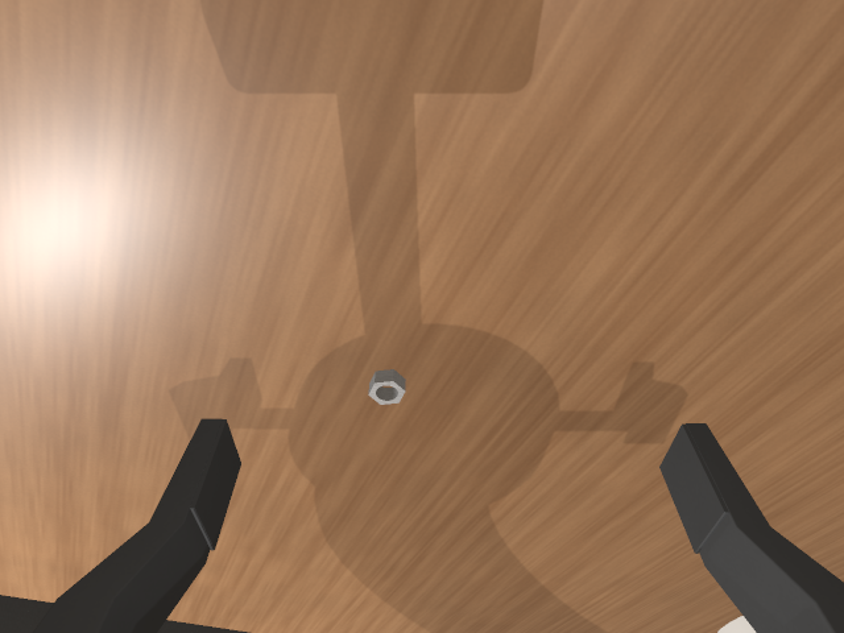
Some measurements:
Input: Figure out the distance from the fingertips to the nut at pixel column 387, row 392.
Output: 0.034 m from the fingertips.
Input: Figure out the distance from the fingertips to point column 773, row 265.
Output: 0.092 m from the fingertips.
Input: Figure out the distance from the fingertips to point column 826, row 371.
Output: 0.117 m from the fingertips.
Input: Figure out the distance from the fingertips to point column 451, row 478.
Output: 0.066 m from the fingertips.
